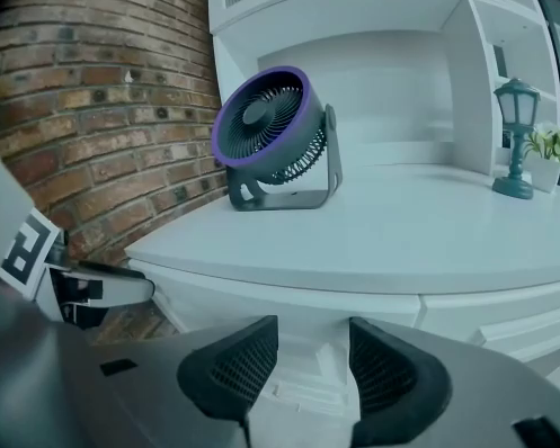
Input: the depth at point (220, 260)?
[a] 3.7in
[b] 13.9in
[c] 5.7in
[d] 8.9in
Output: c
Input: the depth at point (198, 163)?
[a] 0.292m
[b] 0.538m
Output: b
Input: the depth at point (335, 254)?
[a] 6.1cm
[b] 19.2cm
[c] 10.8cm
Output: c
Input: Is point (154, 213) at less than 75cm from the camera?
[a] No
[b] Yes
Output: b
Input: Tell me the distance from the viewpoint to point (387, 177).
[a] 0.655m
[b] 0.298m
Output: b
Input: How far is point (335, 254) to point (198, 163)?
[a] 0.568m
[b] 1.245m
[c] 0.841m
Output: a
